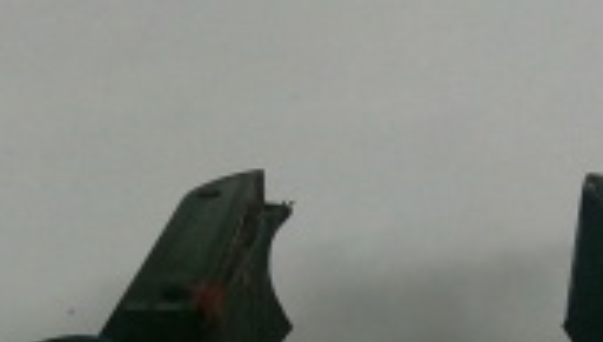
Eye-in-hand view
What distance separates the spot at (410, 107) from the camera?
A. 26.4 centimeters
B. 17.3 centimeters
B
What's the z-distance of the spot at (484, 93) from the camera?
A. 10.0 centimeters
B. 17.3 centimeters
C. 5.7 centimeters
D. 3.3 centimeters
B
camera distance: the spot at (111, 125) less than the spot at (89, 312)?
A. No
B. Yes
A
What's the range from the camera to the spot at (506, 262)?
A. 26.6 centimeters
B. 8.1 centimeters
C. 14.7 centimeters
C
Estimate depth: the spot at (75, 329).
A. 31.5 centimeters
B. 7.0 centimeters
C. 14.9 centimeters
C
